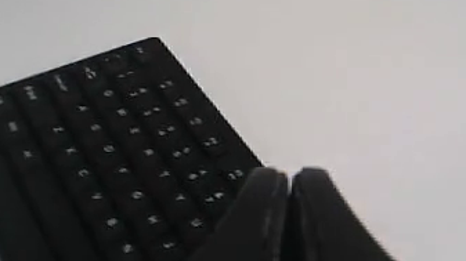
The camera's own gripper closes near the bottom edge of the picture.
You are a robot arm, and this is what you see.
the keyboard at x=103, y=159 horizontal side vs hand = left
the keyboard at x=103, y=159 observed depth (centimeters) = 40
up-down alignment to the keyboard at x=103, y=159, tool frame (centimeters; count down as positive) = 12
